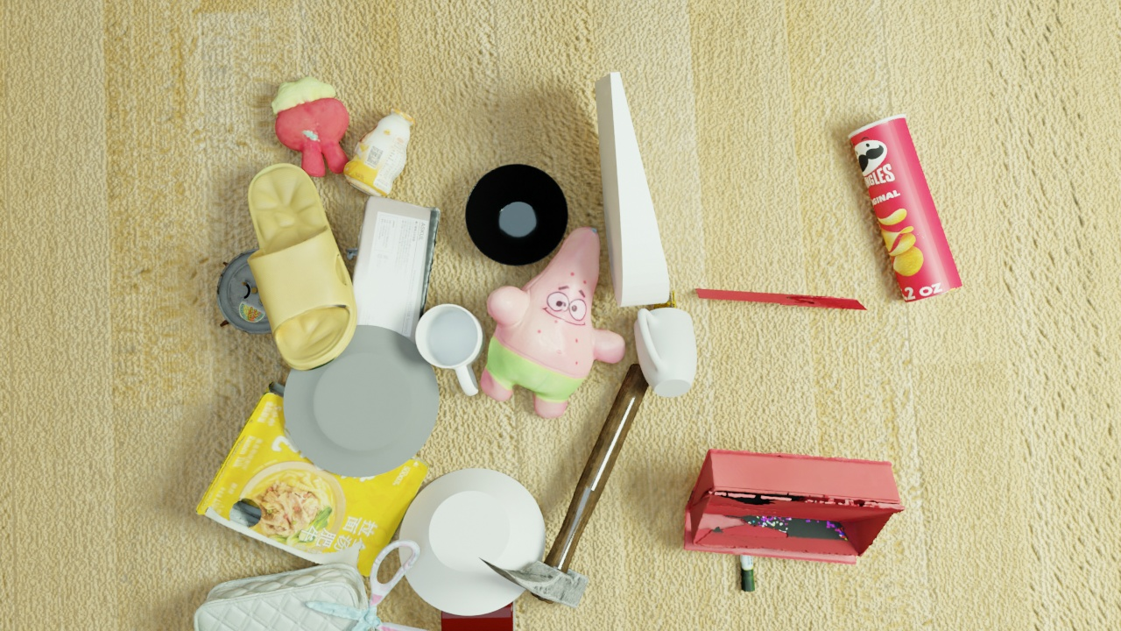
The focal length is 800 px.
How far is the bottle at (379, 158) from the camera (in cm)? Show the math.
Edges: (404, 113), (361, 191)
True span parallel to the image plane: about 10.9 cm
Span in the image = sqrt((404 - 361)^2 + (191 - 113)^2) = 89 px
Distance = focal length * true span / span in the image = 800 * 10.9 / 89 = 98.0 cm
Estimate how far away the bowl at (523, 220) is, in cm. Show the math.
Edges: (465, 214), (568, 214)
True span parallel to the image plane: about 12.7 cm
Span in the image = 568 - 465 = 103 px
Distance = focal length * true span / span in the image = 800 * 12.7 / 103 = 98.6 cm
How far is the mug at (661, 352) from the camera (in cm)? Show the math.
Edges: (661, 308), (672, 397)
True span parallel to the image plane: about 10.6 cm
Span in the image = sqrt((672 - 661)^2 + (397 - 308)^2) = 90 px
Distance = focal length * true span / span in the image = 800 * 10.6 / 90 = 94.2 cm
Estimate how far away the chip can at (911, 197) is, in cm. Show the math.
Edges: (873, 122), (934, 296)
True span parallel to the image plane: about 22.6 cm
Span in the image = sqrt((934 - 873)^2 + (296 - 122)^2) = 184 px
Distance = focal length * true span / span in the image = 800 * 22.6 / 184 = 98.3 cm
